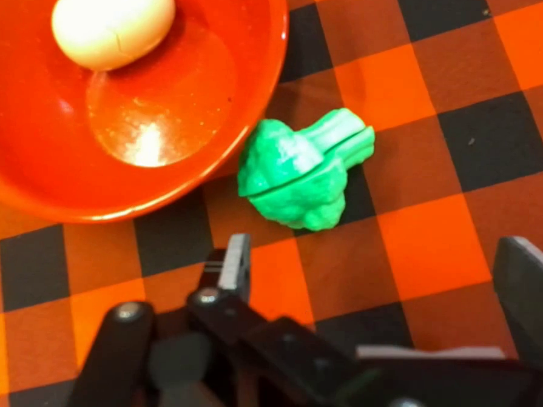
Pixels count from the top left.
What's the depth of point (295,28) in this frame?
About 23.6 cm.
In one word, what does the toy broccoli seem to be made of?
Plastic
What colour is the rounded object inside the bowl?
Cream or pale yellow
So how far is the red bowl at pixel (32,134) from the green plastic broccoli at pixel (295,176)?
About 14.2 cm.
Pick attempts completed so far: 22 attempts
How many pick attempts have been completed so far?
22 attempts
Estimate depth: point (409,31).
About 22.1 cm.
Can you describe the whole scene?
A toy broccoli lies beside a shiny bowl on a checked cloth, and the bowl holds an egg-shaped object. Parts of a dark gripper show along the bottom and right edges of the view.
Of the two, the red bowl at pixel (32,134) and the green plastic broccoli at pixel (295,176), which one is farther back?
The red bowl.
